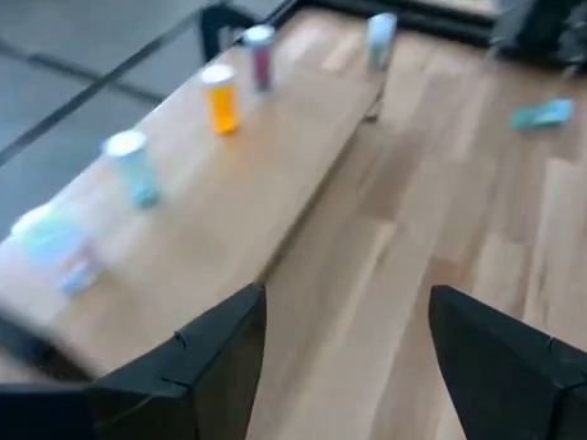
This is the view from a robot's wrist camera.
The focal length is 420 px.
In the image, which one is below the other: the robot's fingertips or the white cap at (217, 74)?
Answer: the robot's fingertips
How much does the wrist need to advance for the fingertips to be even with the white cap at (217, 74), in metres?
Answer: ~0.297 metres
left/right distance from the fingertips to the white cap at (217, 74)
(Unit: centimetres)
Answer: left: 10.1 centimetres
